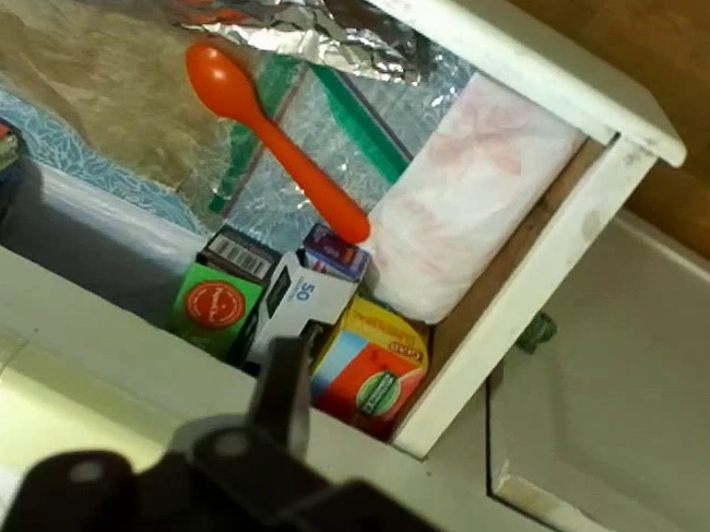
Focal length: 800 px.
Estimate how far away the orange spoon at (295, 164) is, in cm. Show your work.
True size ~ 15.6 cm
Edge pixels: (189, 50), (365, 239)
Size in pixels = sqrt((365 - 189)**2 + (239 - 50)**2) = 258 px
Depth = focal length * true size / size in pixels = 800 * 15.6 / 258 = 48.4 cm
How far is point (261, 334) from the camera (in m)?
0.499
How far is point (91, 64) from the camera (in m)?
0.489
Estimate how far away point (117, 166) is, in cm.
52.0
